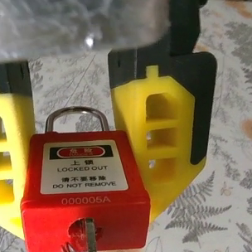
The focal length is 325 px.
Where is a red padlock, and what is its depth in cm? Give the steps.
Position in the image: (87, 192)
Edges: (23, 194), (146, 190)
Size in the image = √((146 - 23)² + (194 - 190)²) = 123 px
Actual size ≈ 3.7 cm
Depth = focal length · actual size / size in the image = 325 · 3.7 / 123 = 9.8 cm
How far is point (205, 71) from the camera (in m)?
0.097
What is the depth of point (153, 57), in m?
0.094
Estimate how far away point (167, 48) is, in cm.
9.4
